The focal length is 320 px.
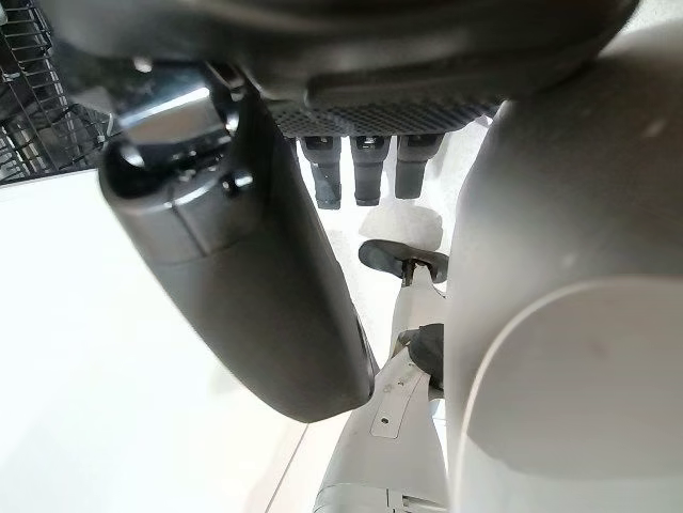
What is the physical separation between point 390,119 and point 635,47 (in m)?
0.05

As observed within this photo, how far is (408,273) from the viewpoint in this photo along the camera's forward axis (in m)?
0.66

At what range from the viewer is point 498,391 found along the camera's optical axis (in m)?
0.08

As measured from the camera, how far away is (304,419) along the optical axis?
0.09m

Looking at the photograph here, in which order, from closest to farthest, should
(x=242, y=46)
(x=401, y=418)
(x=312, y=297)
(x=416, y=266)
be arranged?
(x=242, y=46) → (x=312, y=297) → (x=401, y=418) → (x=416, y=266)

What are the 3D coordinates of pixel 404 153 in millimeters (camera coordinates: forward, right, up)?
(134, 26, 47)

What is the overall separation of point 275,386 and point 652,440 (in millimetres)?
77

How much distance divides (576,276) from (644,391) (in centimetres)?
2.5

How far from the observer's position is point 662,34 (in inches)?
2.50

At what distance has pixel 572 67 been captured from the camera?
57mm

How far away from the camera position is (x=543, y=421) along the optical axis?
0.247 ft

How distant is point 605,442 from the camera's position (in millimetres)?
67

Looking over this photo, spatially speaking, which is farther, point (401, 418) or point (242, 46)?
point (401, 418)

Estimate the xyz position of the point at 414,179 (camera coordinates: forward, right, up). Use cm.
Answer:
(15.0, 3.4, 4.1)

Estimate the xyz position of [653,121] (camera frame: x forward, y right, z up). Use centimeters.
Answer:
(6.0, 5.9, 2.7)

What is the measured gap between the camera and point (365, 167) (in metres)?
0.15

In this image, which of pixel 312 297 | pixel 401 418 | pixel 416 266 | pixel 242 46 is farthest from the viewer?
pixel 416 266

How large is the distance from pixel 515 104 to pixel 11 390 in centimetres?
36.4

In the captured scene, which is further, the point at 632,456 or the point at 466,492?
the point at 466,492

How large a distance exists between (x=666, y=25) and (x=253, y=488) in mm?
525

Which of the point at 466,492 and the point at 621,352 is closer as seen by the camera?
the point at 621,352

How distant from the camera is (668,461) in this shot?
0.06 m
